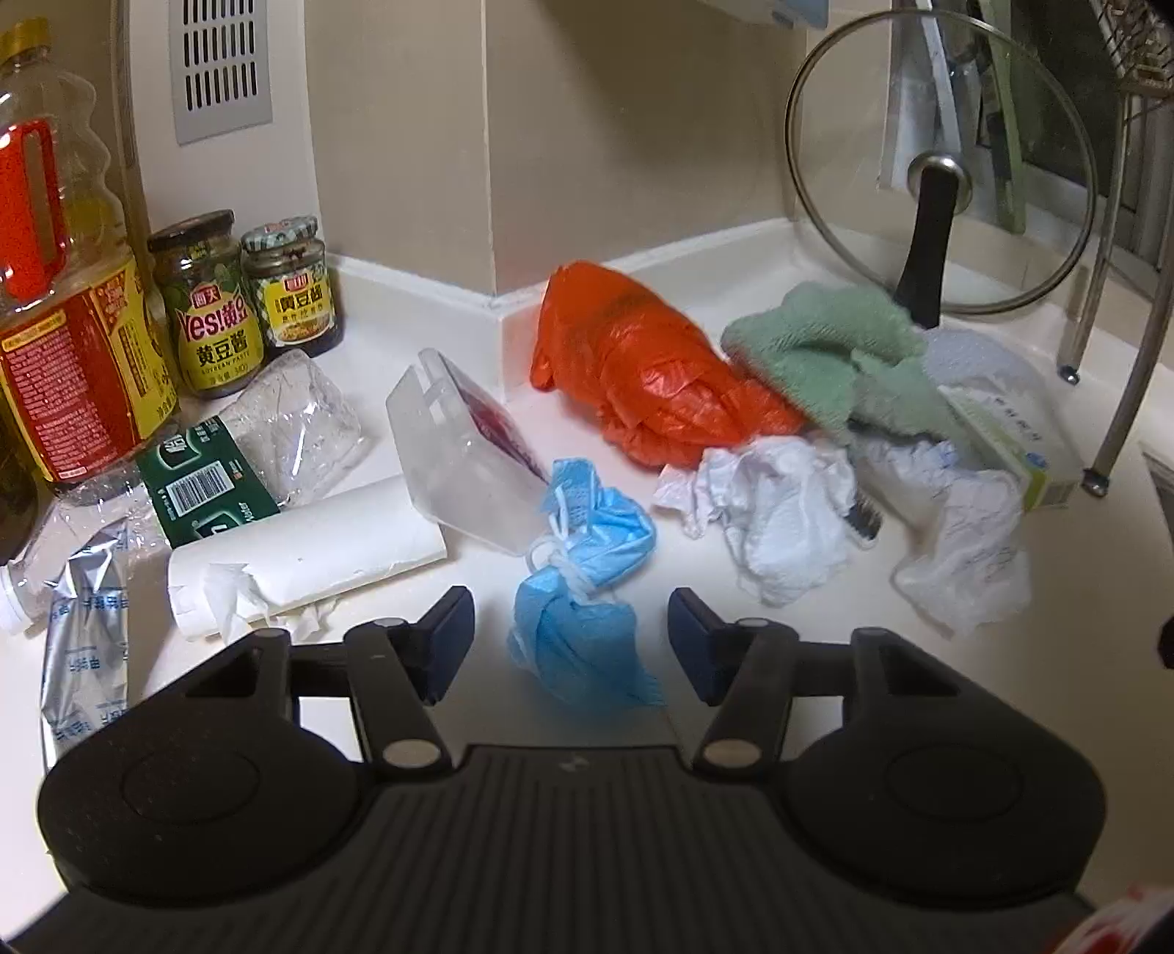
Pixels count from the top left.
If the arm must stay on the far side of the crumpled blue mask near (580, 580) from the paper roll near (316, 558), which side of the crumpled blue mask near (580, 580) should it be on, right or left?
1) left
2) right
2) right

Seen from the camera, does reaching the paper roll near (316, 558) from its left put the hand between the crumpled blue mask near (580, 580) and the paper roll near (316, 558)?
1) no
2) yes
1) no

